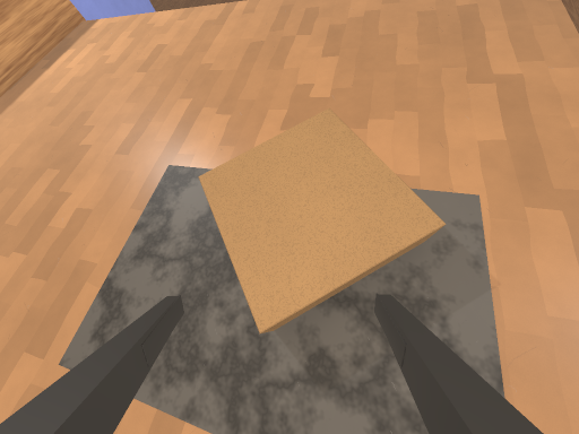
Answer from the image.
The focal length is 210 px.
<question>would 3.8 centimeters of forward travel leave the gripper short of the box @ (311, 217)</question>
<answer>yes</answer>
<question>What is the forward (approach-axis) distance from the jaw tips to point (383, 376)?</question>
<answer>2.6 centimeters</answer>
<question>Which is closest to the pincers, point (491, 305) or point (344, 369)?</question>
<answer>point (344, 369)</answer>
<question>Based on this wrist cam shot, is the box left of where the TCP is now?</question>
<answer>no</answer>
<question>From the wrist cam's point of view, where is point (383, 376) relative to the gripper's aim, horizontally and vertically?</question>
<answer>right 8.0 centimeters, down 9.1 centimeters</answer>
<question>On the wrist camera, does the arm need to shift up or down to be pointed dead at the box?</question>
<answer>up</answer>
